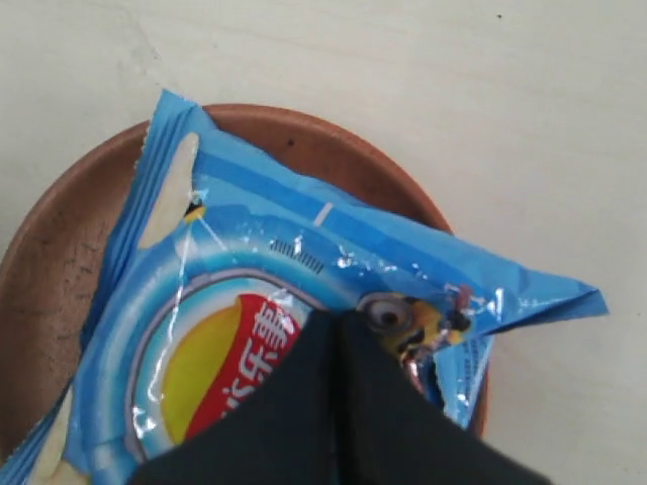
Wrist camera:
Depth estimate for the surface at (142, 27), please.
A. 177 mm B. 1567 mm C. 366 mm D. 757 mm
A
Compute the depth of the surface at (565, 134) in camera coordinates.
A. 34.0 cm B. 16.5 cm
B
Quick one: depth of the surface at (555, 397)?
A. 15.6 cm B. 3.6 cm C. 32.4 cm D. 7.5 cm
A
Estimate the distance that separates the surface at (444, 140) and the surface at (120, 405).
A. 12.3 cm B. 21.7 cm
A
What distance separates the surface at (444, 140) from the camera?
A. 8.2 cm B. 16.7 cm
B
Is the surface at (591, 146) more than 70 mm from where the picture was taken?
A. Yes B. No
A
